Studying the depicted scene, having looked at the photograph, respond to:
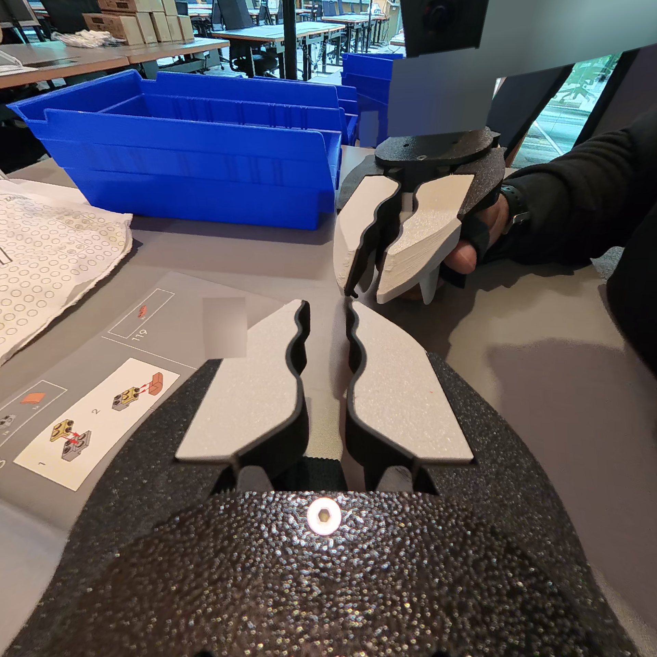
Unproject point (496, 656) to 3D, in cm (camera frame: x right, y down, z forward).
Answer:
(2.2, 4.3, 3.6)

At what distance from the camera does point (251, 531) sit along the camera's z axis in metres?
0.05

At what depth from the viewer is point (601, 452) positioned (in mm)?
175

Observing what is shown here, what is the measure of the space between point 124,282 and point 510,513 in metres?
0.31

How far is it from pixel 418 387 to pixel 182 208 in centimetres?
34.1

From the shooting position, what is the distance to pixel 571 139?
10.375 feet

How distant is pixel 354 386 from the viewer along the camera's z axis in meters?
0.08

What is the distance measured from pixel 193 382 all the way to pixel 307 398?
11.6 centimetres

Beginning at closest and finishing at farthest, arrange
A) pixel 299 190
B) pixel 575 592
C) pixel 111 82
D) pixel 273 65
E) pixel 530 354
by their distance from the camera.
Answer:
pixel 575 592
pixel 530 354
pixel 299 190
pixel 111 82
pixel 273 65

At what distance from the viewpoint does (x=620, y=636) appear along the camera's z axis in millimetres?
40

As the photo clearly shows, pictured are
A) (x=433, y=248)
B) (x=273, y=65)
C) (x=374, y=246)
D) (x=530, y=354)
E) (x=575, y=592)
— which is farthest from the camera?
(x=273, y=65)

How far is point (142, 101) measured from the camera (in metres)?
0.39

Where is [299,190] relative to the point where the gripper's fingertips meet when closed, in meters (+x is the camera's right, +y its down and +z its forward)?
(-0.030, -0.131, 0.143)

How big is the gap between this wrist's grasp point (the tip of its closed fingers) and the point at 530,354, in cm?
18.6

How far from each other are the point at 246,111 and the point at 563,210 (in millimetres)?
417

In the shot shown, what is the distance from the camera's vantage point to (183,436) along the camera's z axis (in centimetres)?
6.6

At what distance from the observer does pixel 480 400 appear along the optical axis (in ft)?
0.25

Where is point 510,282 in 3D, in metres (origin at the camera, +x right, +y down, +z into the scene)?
(0.185, -0.047, 0.281)

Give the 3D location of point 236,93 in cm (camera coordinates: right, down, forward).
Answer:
(-12.8, -32.9, 38.6)

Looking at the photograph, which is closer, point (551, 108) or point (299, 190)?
point (299, 190)

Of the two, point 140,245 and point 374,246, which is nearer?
point 374,246

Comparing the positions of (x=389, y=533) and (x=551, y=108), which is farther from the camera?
(x=551, y=108)

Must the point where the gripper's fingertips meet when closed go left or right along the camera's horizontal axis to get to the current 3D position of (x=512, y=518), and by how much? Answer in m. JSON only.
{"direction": "right", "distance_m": 0.036}

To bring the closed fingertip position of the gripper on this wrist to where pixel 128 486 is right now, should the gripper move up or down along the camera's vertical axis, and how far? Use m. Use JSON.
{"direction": "down", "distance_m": 0.044}

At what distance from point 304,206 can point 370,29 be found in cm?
615.4

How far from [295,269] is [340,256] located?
143 mm

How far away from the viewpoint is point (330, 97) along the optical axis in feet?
1.25
